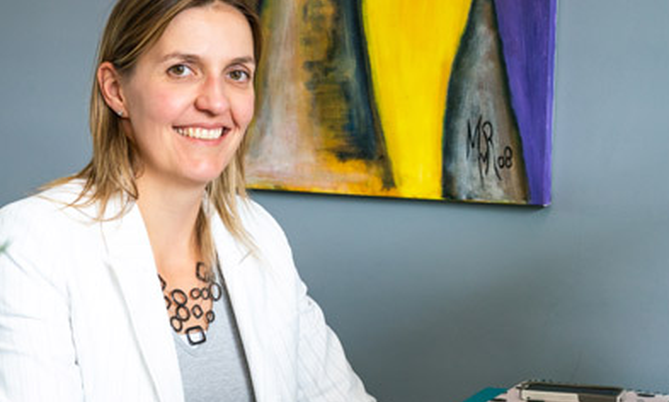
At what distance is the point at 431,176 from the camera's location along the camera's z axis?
2.19 m

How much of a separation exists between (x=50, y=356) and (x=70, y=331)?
74 mm

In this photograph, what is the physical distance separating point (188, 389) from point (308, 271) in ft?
3.02

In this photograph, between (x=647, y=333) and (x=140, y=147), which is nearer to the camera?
(x=140, y=147)

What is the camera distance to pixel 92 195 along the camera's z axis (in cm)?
148

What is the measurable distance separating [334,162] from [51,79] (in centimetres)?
86

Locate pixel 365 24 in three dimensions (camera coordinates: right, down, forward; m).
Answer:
(0.07, -0.38, 2.23)

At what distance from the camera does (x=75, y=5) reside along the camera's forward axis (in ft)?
8.72

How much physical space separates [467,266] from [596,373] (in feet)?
1.12

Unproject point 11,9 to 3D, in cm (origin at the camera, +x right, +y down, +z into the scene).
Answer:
(-86, -51, 274)

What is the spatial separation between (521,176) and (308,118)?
19.8 inches

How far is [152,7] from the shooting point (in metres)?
1.50

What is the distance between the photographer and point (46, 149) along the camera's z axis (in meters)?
2.69

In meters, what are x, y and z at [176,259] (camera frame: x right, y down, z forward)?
(-0.24, 0.09, 1.58)

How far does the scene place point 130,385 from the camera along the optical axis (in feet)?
4.52

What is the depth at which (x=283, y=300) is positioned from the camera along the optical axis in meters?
1.62

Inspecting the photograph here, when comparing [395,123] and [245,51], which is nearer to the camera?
[245,51]

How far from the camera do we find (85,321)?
1350 millimetres

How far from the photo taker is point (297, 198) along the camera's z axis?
7.80ft

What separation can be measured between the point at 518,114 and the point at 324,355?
0.71 metres

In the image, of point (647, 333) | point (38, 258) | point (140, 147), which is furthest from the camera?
point (647, 333)

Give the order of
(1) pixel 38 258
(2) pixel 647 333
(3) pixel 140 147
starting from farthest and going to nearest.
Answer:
(2) pixel 647 333 > (3) pixel 140 147 > (1) pixel 38 258
